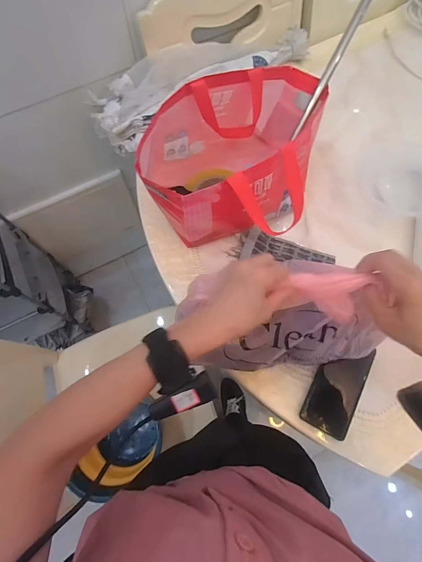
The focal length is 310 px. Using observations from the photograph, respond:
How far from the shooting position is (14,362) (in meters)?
0.776

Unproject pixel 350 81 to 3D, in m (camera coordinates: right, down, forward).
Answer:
(0.361, -0.519, 0.796)

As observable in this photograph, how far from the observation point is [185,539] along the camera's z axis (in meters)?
0.188

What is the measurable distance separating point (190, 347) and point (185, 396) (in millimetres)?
56

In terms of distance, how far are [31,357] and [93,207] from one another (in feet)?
2.074

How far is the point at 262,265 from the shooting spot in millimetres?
332

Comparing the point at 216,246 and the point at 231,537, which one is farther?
the point at 216,246

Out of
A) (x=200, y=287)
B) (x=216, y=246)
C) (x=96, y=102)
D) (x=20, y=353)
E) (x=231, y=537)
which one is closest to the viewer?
(x=231, y=537)

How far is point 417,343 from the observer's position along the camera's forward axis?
0.989 ft

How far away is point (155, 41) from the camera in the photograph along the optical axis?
2.197 ft

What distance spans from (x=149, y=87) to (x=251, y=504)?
0.782 metres

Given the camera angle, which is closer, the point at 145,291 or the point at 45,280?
the point at 45,280

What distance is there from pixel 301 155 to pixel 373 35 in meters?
0.618

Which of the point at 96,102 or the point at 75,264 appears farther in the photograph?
the point at 75,264

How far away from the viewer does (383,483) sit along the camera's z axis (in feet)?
3.970

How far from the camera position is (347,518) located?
1.140 metres

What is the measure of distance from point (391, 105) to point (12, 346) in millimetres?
1132

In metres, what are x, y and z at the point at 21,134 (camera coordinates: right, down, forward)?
(-0.558, -0.430, 0.901)

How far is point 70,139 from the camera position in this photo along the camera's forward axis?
1.040 meters

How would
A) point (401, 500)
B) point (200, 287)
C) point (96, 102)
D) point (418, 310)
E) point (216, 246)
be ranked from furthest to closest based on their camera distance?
point (401, 500) > point (96, 102) > point (216, 246) > point (200, 287) > point (418, 310)

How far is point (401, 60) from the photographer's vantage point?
0.811 meters

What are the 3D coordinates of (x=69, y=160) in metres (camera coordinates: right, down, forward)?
(-0.494, -0.422, 1.070)

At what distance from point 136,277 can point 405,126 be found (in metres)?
1.123
